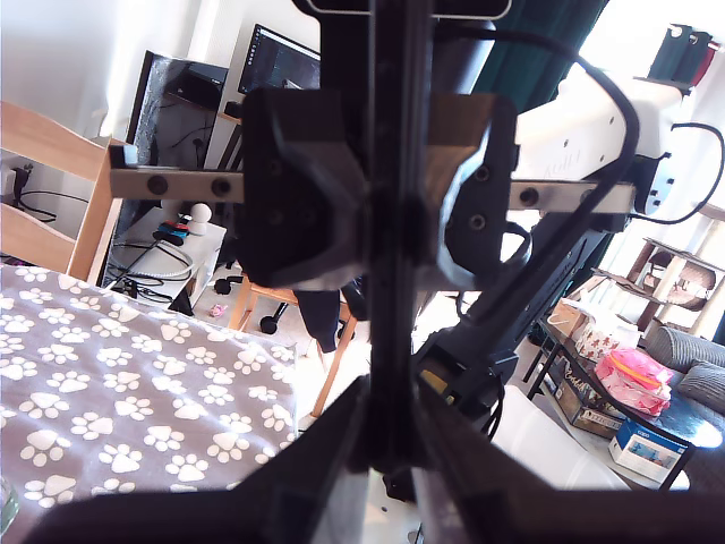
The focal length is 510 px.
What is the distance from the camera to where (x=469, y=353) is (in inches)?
17.04

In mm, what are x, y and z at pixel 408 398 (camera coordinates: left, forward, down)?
(-8, 107, 25)

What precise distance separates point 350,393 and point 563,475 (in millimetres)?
2008

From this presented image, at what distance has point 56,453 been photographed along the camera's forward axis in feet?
1.270

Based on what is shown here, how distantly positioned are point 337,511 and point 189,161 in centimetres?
301.5

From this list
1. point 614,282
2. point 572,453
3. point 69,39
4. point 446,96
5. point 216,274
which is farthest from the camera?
point 614,282

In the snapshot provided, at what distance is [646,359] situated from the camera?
6.645 feet

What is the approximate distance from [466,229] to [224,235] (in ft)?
7.039

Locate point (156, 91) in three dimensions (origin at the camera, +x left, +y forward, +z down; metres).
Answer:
(0.454, 1.095, -0.397)

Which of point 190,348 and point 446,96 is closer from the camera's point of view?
point 446,96

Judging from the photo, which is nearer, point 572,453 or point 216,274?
point 572,453

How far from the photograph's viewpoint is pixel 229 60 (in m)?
2.916

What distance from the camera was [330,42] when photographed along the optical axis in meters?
0.196

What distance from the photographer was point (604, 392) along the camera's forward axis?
193.1 centimetres

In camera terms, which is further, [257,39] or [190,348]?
[257,39]

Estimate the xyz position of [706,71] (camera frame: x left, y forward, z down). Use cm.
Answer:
(-219.0, 334.3, -134.4)

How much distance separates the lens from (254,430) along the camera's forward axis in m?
0.496

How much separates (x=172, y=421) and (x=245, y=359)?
13.7cm

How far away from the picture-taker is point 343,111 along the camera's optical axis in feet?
0.487

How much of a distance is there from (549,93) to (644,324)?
1644mm

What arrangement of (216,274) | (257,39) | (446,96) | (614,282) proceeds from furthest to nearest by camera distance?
(614,282) > (257,39) > (216,274) > (446,96)

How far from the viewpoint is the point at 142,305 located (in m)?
0.635

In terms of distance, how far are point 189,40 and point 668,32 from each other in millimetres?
3022
